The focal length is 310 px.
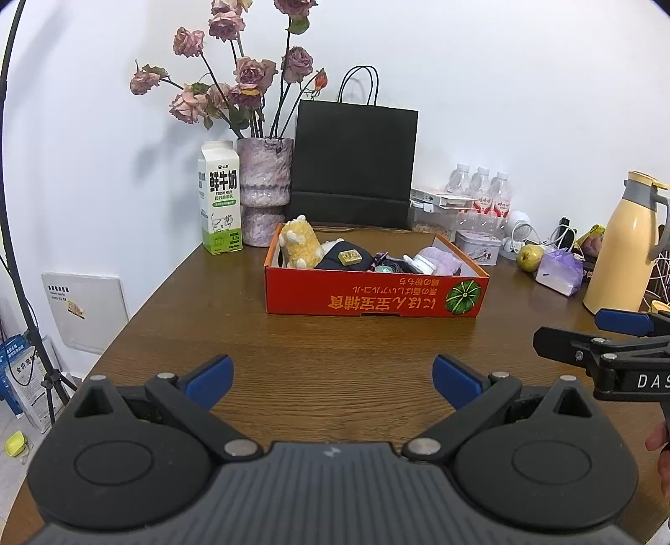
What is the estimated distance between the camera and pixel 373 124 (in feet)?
1.912

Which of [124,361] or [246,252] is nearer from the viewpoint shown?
[124,361]

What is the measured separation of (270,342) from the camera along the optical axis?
0.371 m

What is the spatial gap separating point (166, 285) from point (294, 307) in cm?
24.2

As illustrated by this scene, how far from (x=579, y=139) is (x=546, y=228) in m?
0.321

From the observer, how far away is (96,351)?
91.3cm

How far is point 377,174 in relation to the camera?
623 millimetres

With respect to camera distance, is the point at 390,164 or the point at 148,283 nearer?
the point at 390,164

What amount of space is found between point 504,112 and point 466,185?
0.797ft

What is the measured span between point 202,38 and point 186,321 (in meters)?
0.524

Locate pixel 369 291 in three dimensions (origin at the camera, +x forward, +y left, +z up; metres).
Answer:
(0.419, -0.048, -0.016)

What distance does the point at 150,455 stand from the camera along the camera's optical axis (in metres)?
0.050

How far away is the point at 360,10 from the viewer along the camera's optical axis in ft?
1.807

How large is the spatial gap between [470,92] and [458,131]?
0.120 m

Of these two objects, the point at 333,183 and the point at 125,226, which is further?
the point at 125,226

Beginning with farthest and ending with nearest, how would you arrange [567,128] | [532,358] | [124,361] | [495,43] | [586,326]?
[567,128] → [495,43] → [586,326] → [532,358] → [124,361]

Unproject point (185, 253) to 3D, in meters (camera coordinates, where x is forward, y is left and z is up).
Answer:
(0.791, 0.407, 0.071)

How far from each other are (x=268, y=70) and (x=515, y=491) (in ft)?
1.970

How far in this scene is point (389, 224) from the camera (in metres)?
0.666

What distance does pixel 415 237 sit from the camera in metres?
0.627

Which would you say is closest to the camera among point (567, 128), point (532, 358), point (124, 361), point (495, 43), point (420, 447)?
point (420, 447)

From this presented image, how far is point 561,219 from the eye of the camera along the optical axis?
30.78 inches

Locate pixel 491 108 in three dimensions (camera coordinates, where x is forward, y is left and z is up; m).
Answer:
(0.656, -0.415, 0.449)
